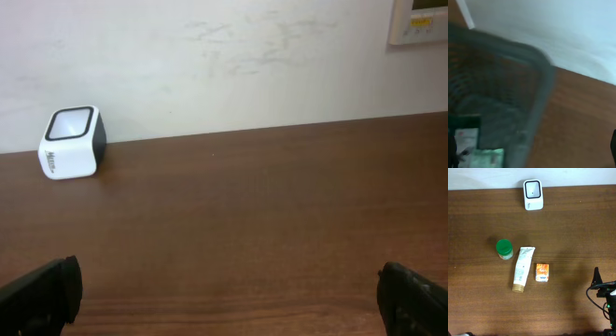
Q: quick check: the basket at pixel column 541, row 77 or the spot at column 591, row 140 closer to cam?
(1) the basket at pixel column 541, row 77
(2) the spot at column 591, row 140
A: 1
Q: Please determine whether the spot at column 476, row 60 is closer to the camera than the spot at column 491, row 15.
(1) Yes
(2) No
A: 1
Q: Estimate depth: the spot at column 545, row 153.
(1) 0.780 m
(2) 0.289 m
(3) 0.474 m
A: 3
